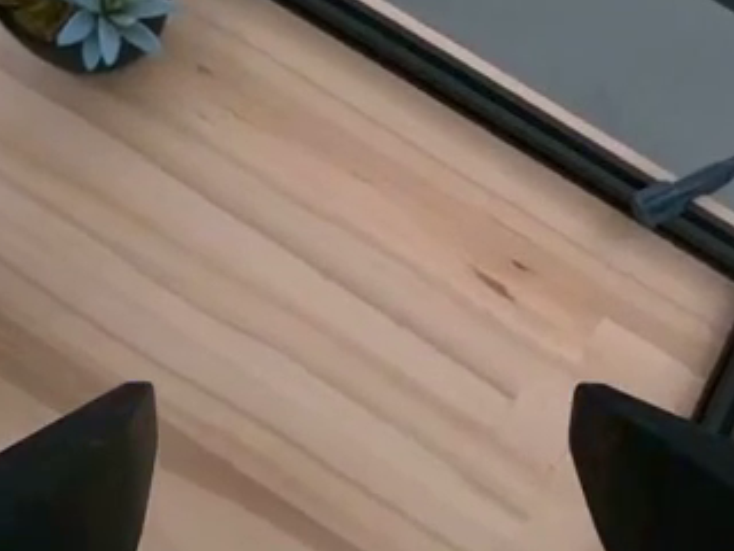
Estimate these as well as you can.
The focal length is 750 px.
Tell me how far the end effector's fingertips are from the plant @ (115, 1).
0.319 m
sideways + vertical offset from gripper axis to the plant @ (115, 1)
0.102 m to the left, then 0.058 m up
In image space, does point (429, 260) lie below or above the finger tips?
above
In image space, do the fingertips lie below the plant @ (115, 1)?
yes
